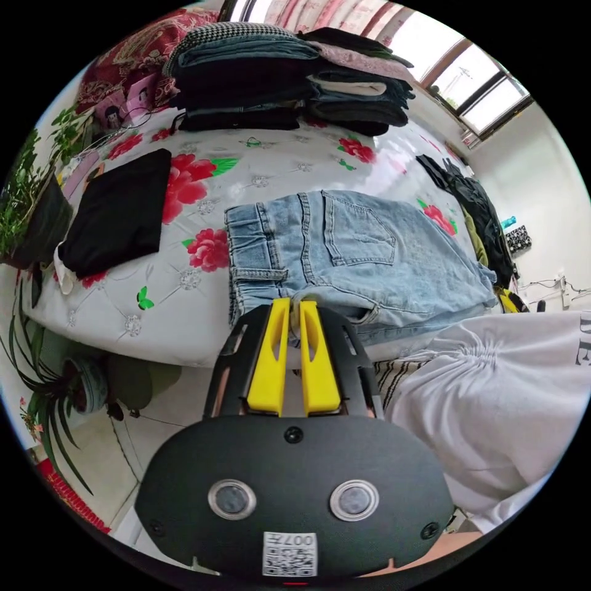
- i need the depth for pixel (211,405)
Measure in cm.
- 5.8 centimetres.
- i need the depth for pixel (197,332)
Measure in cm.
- 20.7 centimetres.
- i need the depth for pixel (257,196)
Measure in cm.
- 26.5 centimetres.
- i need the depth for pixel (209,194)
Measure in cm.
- 24.5 centimetres.
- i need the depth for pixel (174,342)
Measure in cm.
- 19.9 centimetres.
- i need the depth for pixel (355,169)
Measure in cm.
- 34.8 centimetres.
